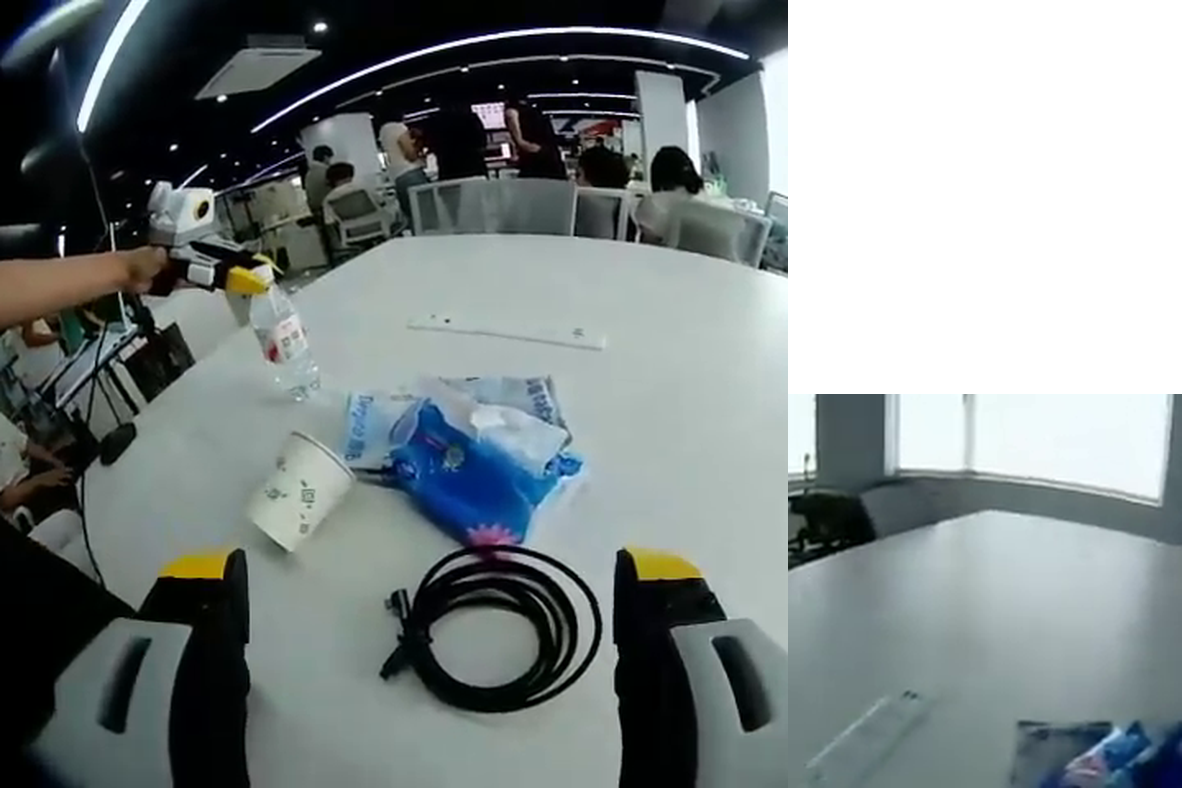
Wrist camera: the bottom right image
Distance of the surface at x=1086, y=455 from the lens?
About 7.4 ft.
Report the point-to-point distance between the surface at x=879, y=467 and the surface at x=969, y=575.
Around 7.0 ft.
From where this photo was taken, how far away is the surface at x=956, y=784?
Estimated at 1.1 ft.
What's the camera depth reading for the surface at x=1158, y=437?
Roughly 6.7 ft from the viewpoint.
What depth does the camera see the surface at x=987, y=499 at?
8.2 ft from the camera.
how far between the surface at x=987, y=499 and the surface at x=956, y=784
Straight line: 7.5 ft.
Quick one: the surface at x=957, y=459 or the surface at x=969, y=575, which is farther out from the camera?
The surface at x=957, y=459 is more distant.
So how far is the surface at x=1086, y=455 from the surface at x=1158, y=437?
approx 1.4 ft
